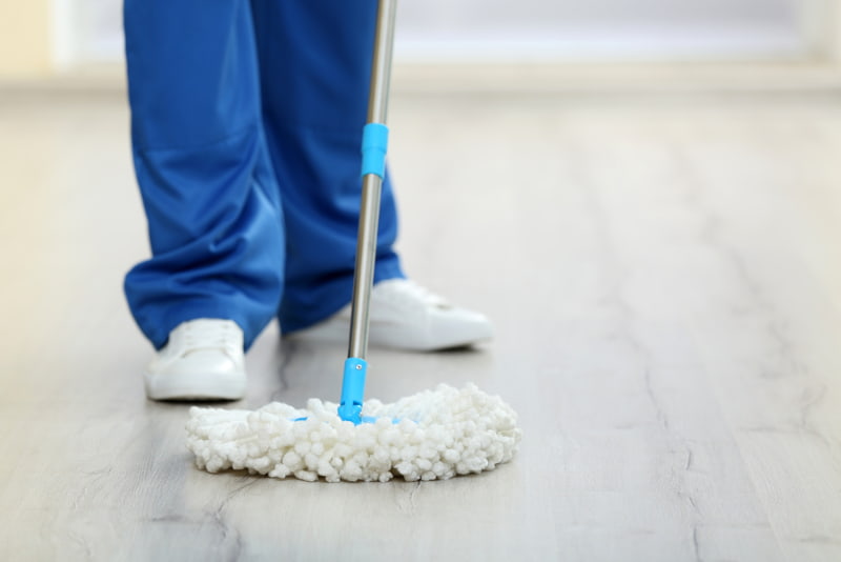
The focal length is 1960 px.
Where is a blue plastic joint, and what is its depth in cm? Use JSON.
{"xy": [352, 389], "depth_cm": 214.7}
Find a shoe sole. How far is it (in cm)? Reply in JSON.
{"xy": [388, 337], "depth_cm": 262.5}
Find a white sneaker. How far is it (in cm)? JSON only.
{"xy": [408, 321], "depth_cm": 261.3}
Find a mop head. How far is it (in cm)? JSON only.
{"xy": [361, 447], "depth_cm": 208.0}
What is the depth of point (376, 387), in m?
2.438
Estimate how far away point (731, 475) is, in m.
2.135
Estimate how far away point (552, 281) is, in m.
2.924
